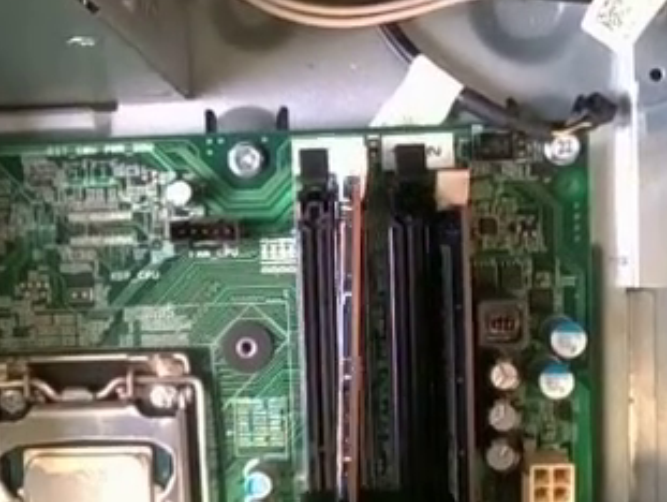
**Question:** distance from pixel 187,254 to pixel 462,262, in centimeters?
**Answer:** Approximately 6.3 centimeters.

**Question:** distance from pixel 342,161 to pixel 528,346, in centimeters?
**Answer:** Approximately 6.0 centimeters.

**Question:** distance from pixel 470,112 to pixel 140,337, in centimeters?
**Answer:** Approximately 9.2 centimeters.

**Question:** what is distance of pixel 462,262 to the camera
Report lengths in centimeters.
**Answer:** Its depth is about 18.2 centimeters.

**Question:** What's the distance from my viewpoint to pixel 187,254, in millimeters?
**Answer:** That's 196 millimeters.

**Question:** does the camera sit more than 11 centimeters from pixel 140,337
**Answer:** yes

